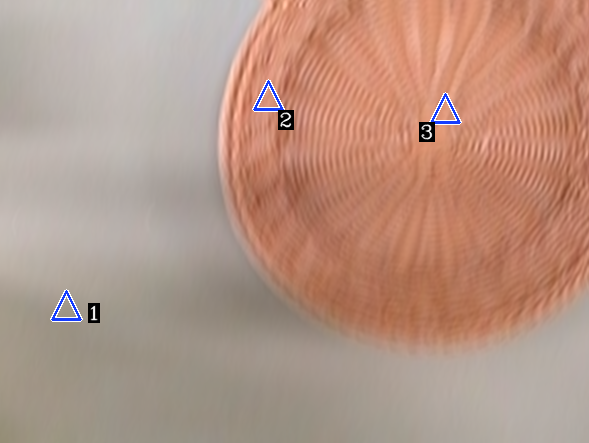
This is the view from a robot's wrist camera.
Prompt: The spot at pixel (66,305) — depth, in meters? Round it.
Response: 0.64

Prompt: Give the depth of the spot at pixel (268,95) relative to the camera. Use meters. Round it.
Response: 0.56

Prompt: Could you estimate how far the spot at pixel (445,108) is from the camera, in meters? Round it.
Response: 0.57

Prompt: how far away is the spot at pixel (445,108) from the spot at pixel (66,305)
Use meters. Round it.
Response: 0.33

